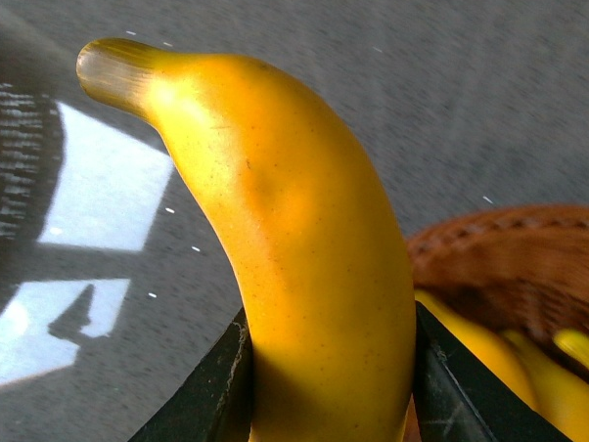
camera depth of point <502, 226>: 18.0 centimetres
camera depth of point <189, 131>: 8.3 centimetres
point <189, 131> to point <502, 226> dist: 15.5 centimetres
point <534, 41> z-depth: 25.1 centimetres
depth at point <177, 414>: 6.3 centimetres
